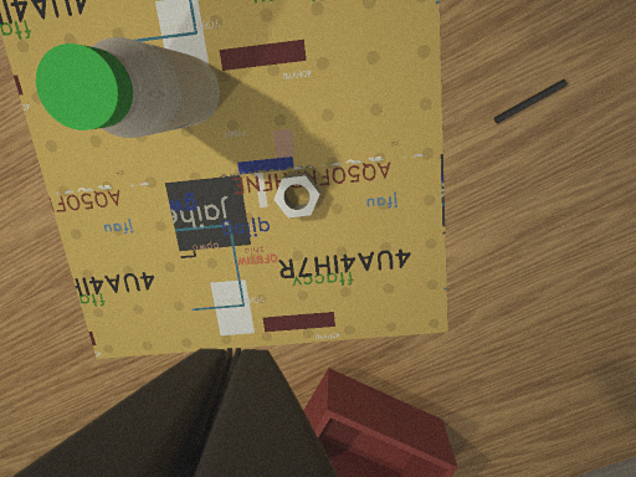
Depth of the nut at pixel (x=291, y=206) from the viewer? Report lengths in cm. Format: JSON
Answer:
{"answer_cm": 29.3}
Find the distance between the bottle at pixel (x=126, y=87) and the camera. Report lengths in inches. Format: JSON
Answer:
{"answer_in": 6.7}
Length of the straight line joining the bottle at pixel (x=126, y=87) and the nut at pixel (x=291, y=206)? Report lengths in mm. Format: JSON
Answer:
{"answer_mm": 139}
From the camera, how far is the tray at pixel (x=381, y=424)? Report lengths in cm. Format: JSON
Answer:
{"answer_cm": 30.8}
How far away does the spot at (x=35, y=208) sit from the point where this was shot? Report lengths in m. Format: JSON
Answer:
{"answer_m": 0.310}
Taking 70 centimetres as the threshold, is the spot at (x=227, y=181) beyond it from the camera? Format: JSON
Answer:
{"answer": false}
